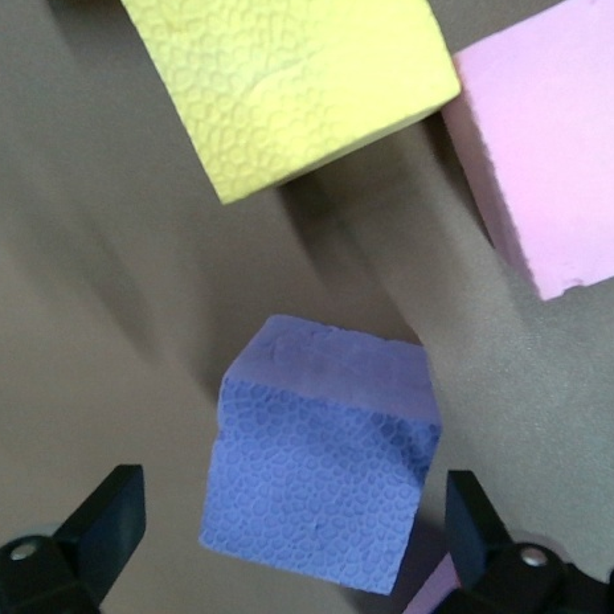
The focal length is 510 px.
**Estimate how far the pale pink foam cube at pixel 609,138 sits to the left or right of the gripper tips. Round it.**
7cm right.

**Q: fingertip offset to the purple foam cube at pixel 322,475 in gripper frame? Round it.**
1cm right, then 2cm up, then 2cm back.

**How far vertically does the pale pink foam cube at pixel 609,138 sit from the gripper's forward line, in the gripper's own frame? Round it.**
10cm up.

